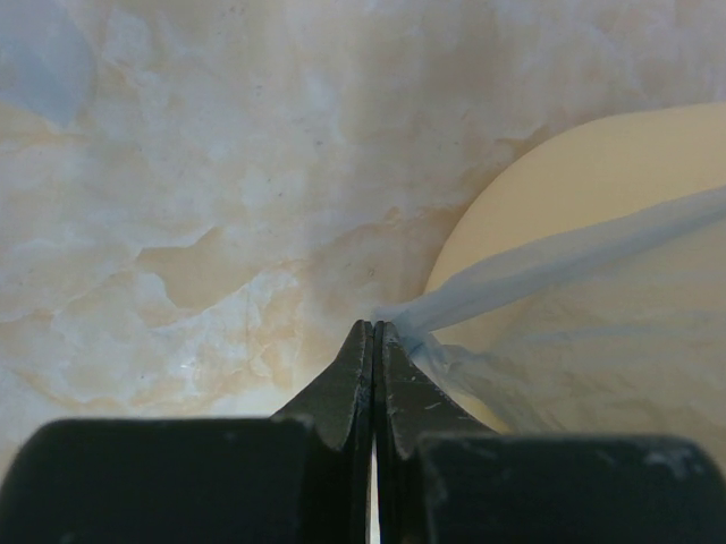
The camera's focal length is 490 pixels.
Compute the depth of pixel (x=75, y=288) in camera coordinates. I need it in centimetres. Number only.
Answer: 17.1
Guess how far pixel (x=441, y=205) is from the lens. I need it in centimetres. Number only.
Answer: 21.1
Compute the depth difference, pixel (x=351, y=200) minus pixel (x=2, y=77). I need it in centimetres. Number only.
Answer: 4.8
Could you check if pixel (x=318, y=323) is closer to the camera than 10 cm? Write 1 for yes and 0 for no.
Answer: 0
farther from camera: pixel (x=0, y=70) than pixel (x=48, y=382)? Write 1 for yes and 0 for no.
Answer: 0
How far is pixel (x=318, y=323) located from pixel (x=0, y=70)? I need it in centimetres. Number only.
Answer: 13.5
